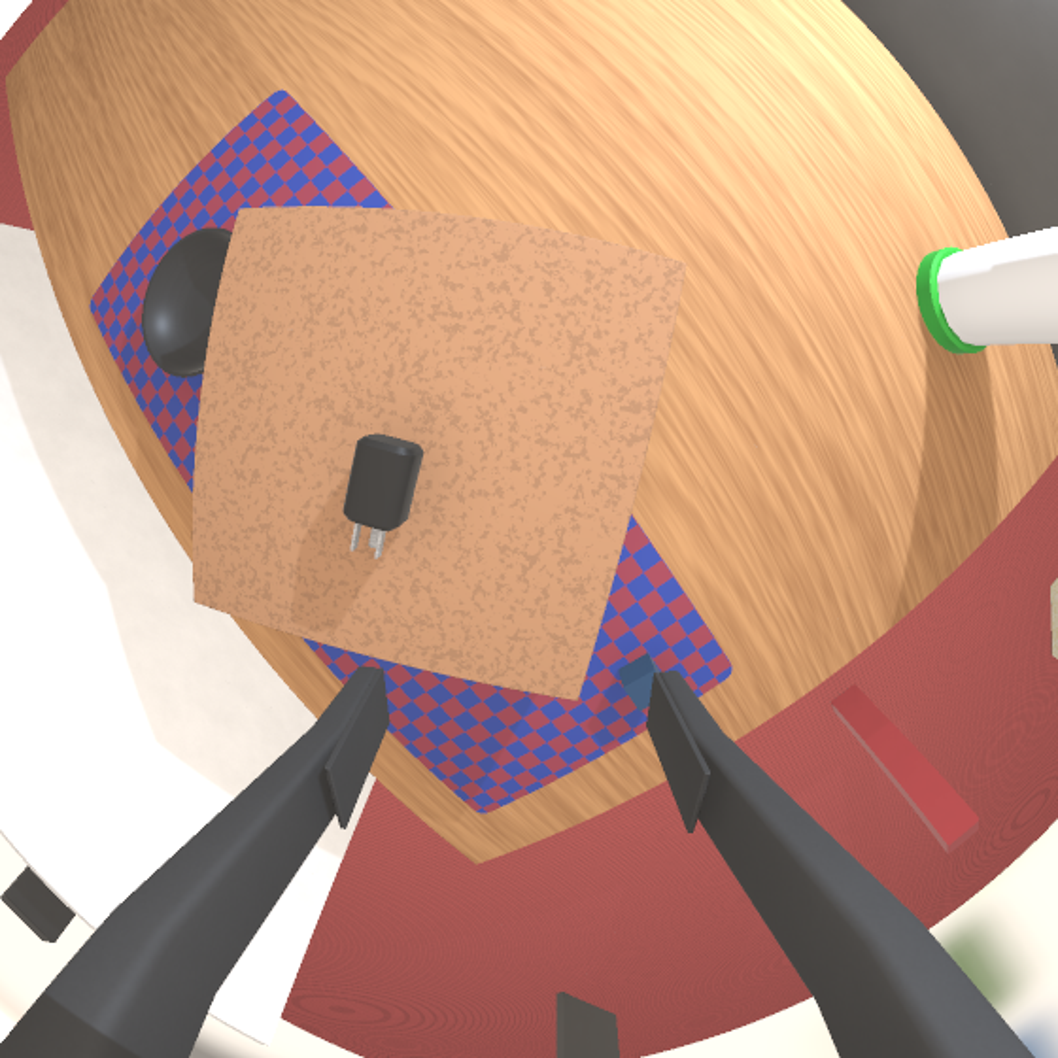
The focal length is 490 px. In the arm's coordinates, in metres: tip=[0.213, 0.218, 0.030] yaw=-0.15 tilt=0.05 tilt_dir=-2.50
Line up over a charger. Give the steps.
Charger: at (380, 486)
Going straight down, the gripper lands at: (530, 555)
Offset right in the image: about -0.066 m
Offset up in the image: about 0.040 m
Image right, in the arm's axes = (cos(yaw), sin(yaw)) = (cos(-0.15), sin(-0.15)) = (0.989, -0.149)
Image up, in the arm's axes = (-sin(yaw), cos(yaw)) = (0.149, 0.989)
Move = offset right * image right + offset up * image up = -0.066 * (0.989, -0.149) + 0.040 * (0.149, 0.989) = (-0.059, 0.049) m
New position = tip + move = (0.213, 0.218) + (-0.059, 0.049) = (0.154, 0.267) m
Distance to move = sqrt((-0.059)^2 + 0.049^2) = 0.077 m
Already lined up (within 0.02 m)? 0.077 >= 0.02, so no
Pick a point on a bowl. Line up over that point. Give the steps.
Bowl: at (184, 301)
Going straight down, the gripper lands at: (530, 555)
Offset right in the image: about -0.272 m
Offset up in the image: about 0.168 m
Image right, in the arm's axes = (cos(yaw), sin(yaw)) = (cos(-0.15), sin(-0.15)) = (0.989, -0.149)
Image up, in the arm's axes = (-sin(yaw), cos(yaw)) = (0.149, 0.989)
Move = offset right * image right + offset up * image up = -0.272 * (0.989, -0.149) + 0.168 * (0.149, 0.989) = (-0.244, 0.207) m
New position = tip + move = (0.213, 0.218) + (-0.244, 0.207) = (-0.031, 0.425) m
Distance to move = sqrt((-0.244)^2 + 0.207^2) = 0.320 m
Already lined up (within 0.02 m)? 0.320 >= 0.02, so no
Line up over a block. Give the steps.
Block: at (639, 681)
Going straight down, the gripper lands at: (530, 555)
Offset right in the image: about 0.077 m
Offset up in the image: about -0.108 m
Image right, in the arm's axes = (cos(yaw), sin(yaw)) = (cos(-0.15), sin(-0.15)) = (0.989, -0.149)
Image up, in the arm's axes = (-sin(yaw), cos(yaw)) = (0.149, 0.989)
Move = offset right * image right + offset up * image up = 0.077 * (0.989, -0.149) + (-0.108) * (0.149, 0.989) = (0.060, -0.118) m
New position = tip + move = (0.213, 0.218) + (0.060, -0.118) = (0.273, 0.100) m
Distance to move = sqrt(0.060^2 + (-0.118)^2) = 0.132 m
Already lined up (within 0.02 m)? 0.132 >= 0.02, so no
